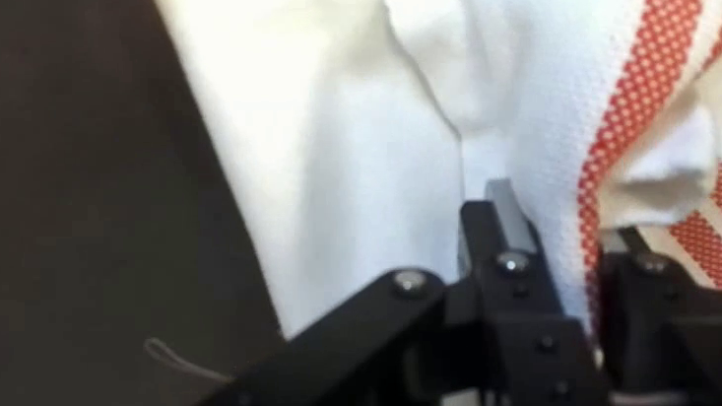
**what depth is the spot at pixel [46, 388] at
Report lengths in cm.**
Roughly 19.0 cm

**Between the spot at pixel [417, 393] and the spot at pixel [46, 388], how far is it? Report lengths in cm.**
Roughly 11.2 cm

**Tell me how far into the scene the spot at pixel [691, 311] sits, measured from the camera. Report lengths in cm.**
Roughly 11.5 cm

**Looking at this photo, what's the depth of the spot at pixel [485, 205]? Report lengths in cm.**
Roughly 15.0 cm

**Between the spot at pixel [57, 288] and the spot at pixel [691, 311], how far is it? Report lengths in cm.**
Roughly 14.3 cm

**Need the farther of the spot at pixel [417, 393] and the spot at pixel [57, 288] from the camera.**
The spot at pixel [57, 288]

